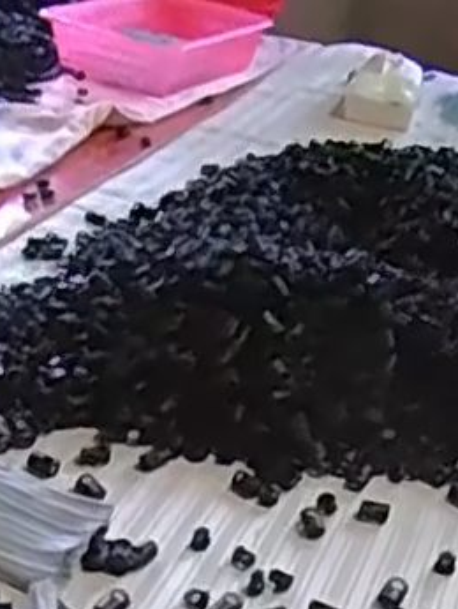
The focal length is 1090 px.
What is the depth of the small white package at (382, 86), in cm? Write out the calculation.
Edges: (391, 53), (369, 126)
Physical size ≈ 10.7 cm
Size in the image = √((391 − 369)² + (126 − 53)²) = 76 px
Depth = focal length × physical size ÷ size in the image = 1090 × 10.7 ÷ 76 = 153.5 cm
